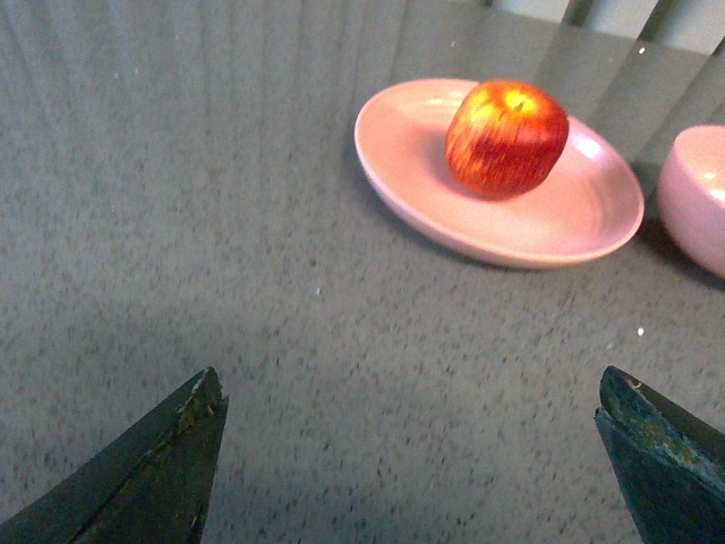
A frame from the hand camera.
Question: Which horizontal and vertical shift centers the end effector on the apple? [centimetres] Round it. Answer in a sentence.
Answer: I'd say 7 cm right and 1 cm up.

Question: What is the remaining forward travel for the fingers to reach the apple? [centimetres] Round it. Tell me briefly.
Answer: 18 cm ahead.

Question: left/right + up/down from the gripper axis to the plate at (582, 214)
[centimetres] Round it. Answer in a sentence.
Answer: It's 14 cm right and 5 cm down.

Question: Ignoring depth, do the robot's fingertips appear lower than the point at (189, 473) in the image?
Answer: No.

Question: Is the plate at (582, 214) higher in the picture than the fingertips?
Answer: Yes.

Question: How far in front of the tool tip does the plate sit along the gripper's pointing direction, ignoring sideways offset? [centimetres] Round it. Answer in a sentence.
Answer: The plate is 21 cm ahead.

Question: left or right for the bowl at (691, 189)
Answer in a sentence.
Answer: I'm going with right.

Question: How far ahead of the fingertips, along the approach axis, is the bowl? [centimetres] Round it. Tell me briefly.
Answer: Estimated 18 cm.

